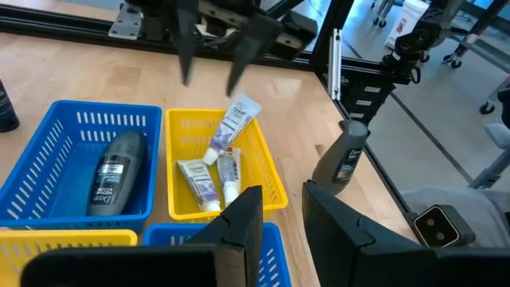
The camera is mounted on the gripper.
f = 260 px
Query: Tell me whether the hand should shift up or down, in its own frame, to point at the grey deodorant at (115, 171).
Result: down
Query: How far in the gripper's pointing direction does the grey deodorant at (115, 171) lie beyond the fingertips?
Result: ~13.7 cm
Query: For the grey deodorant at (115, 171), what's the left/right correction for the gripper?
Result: 15.3 cm left
